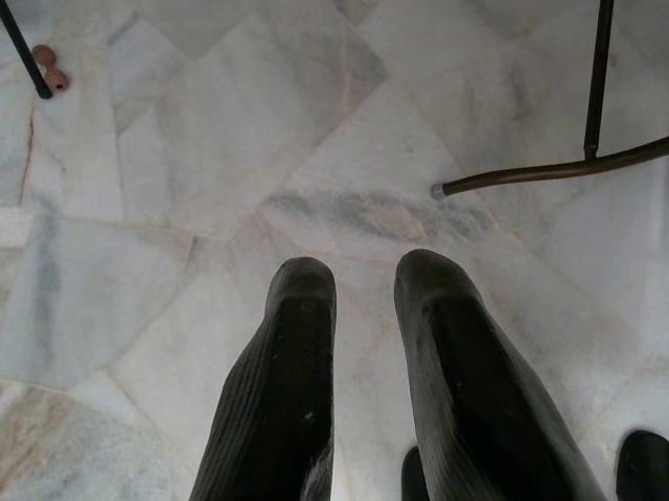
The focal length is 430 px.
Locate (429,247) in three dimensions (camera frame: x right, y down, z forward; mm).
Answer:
(156, -7, 707)

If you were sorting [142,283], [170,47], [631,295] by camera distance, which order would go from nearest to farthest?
[631,295] < [142,283] < [170,47]

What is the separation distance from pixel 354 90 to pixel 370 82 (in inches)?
1.32

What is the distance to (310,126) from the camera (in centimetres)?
79.9

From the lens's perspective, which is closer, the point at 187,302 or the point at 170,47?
the point at 187,302

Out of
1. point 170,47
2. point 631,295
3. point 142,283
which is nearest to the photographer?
point 631,295

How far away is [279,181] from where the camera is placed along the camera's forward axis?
77.8cm

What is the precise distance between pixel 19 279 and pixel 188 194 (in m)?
0.367

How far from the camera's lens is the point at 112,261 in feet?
2.597

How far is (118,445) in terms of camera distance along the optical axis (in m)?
0.705

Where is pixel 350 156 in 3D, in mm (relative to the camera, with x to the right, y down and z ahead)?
(27, -174, 769)

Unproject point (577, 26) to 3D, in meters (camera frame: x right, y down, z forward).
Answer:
(0.479, -0.447, 0.829)

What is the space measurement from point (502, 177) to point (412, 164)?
17.2 centimetres

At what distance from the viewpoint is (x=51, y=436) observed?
0.727m

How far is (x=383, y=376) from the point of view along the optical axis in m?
0.671

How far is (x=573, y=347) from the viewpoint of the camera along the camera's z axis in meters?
0.647

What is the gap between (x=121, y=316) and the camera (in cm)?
76.0

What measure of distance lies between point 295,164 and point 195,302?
30.5 cm

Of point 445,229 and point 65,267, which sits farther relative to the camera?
point 65,267

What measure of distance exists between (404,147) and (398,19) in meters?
0.291

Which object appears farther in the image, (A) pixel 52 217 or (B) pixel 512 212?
(A) pixel 52 217

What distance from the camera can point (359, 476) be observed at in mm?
643

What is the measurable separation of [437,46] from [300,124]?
31.2cm
